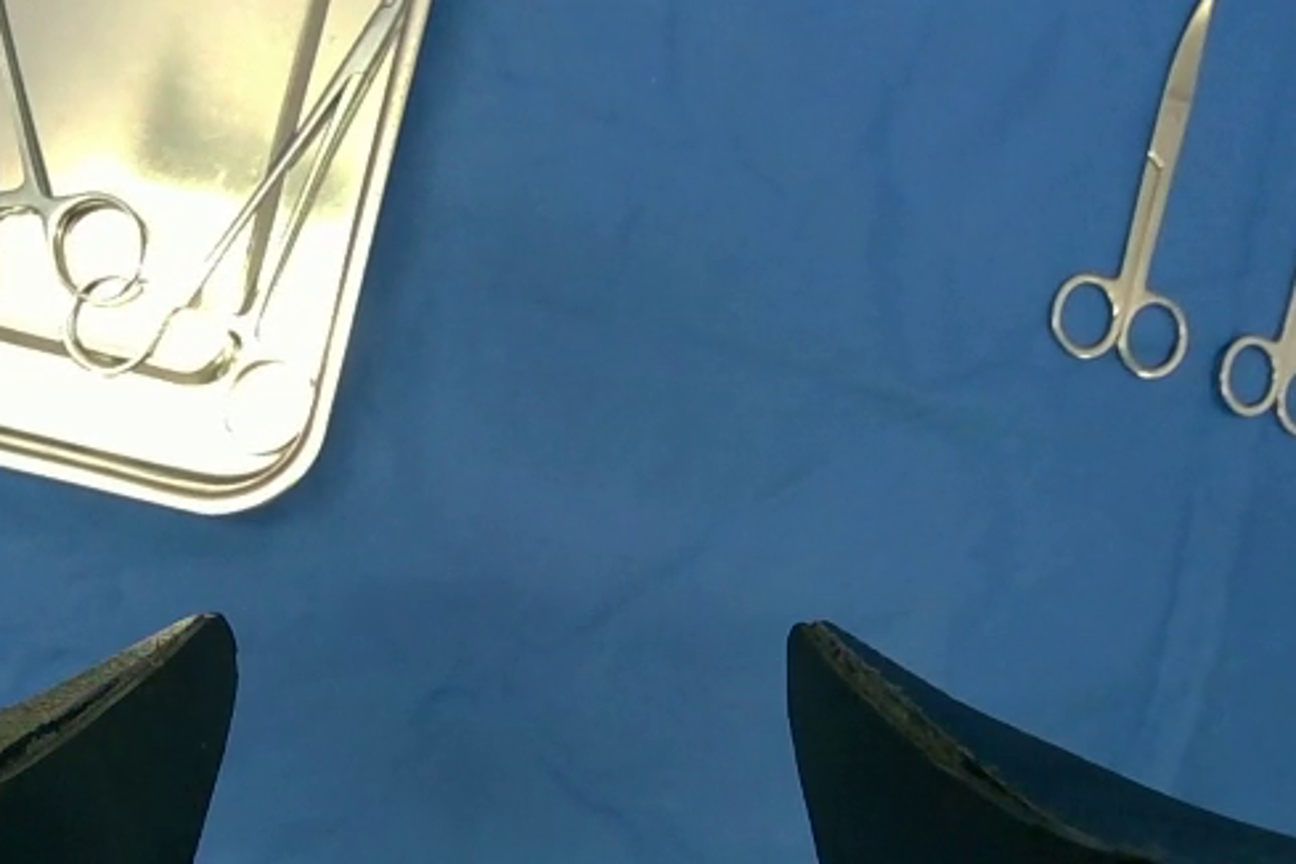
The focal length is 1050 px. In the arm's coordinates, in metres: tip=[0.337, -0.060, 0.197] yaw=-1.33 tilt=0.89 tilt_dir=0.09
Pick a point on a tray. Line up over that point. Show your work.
Tray: at (186, 17)
Going straight down, the gripper lands at: (439, 573)
Gap right in the picture ≈ -0.075 m
Gap up in the picture ≈ 0.164 m
Picture right, in the arm's axes = (cos(yaw), sin(yaw)) = (cos(-1.33), sin(-1.33)) = (0.238, -0.971)
Picture up, in the arm's axes = (-sin(yaw), cos(yaw)) = (0.971, 0.238)
Move = gap right × picture right + gap up × picture up = -0.075 × (0.238, -0.971) + 0.164 × (0.971, 0.238) = (0.141, 0.112) m
New position = tip + move = (0.337, -0.060) + (0.141, 0.112) = (0.478, 0.052) m
Distance to move = √(0.141² + 0.112²) = 0.180 m
Lined up before the move (within 0.02 m)? 0.180 ≥ 0.02, so no
